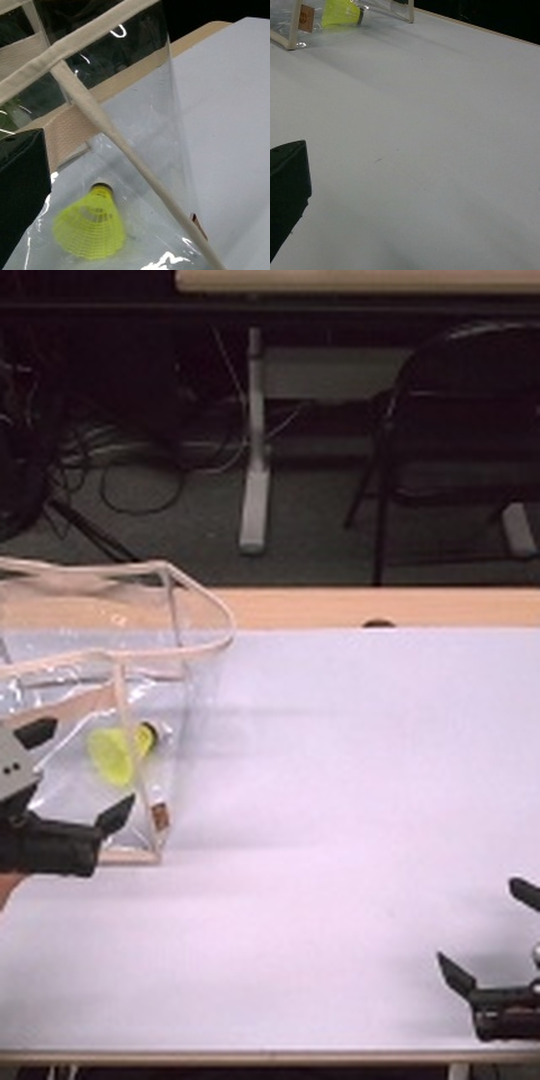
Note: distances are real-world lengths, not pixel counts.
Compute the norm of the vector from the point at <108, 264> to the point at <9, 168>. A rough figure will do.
approximately 21 centimetres

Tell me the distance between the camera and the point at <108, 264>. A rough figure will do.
approximately 25 centimetres

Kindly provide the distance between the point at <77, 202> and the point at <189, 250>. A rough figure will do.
approximately 14 centimetres

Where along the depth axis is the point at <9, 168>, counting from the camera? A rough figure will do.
approximately 7 centimetres

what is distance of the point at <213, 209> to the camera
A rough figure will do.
approximately 27 centimetres

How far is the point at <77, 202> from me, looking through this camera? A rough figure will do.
approximately 31 centimetres

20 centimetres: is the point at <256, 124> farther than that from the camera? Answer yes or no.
yes

